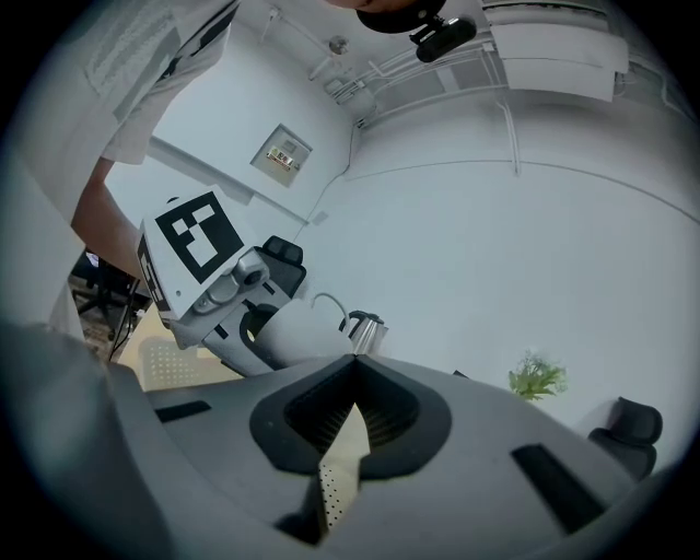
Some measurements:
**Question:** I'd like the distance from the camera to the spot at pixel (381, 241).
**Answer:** 4.0 feet

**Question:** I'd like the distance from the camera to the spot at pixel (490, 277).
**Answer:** 2.2 feet

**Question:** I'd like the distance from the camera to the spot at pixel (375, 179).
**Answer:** 4.8 feet

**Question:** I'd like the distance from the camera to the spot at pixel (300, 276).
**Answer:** 4.9 feet

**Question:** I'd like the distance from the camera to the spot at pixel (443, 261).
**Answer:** 2.8 feet

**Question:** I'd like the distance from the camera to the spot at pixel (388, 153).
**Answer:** 4.8 feet

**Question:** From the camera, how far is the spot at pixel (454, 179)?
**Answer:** 3.1 feet

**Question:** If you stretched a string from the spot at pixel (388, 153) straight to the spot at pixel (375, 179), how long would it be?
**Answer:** 1.2 feet

